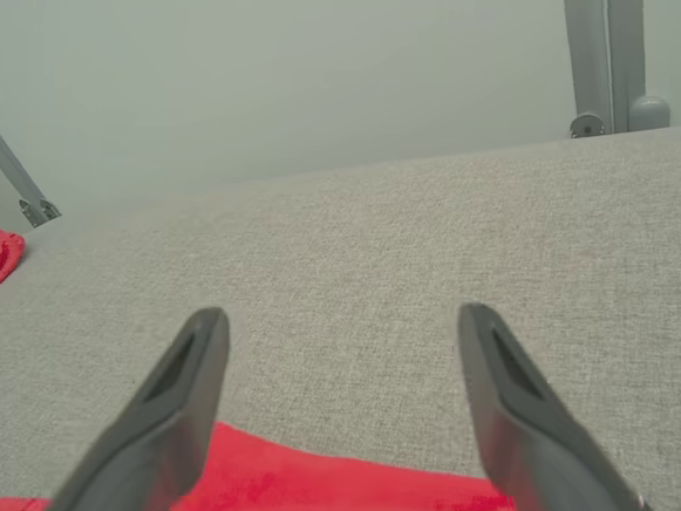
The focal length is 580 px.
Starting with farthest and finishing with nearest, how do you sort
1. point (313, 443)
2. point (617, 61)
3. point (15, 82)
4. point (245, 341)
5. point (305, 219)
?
point (15, 82), point (617, 61), point (305, 219), point (245, 341), point (313, 443)

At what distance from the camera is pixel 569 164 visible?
34.9cm

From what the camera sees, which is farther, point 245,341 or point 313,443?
point 245,341

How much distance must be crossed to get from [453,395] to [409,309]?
0.06 m

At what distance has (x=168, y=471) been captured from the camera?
0.256 ft

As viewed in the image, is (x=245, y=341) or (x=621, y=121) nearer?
(x=245, y=341)

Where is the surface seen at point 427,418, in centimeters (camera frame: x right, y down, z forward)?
(3.4, 6.5, 22.7)

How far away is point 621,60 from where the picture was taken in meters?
0.60

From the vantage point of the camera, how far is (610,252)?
270mm

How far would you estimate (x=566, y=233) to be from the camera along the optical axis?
29.0 centimetres

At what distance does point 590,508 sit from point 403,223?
0.28 meters

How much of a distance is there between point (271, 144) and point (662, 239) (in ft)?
1.96

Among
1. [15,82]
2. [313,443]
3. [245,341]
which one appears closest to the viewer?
[313,443]

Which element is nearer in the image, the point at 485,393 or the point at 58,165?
the point at 485,393

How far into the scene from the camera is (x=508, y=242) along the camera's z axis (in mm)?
300

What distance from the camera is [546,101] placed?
0.65m

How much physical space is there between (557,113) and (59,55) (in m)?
0.67

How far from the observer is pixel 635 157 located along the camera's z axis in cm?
33.4

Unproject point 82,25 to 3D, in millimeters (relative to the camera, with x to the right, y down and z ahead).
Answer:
(-346, -309, 770)

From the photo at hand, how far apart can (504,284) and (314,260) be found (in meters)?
0.12

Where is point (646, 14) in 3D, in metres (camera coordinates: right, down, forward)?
(0.296, -0.233, 0.572)

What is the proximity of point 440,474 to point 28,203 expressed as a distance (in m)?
1.05

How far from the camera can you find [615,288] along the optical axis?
9.84 inches
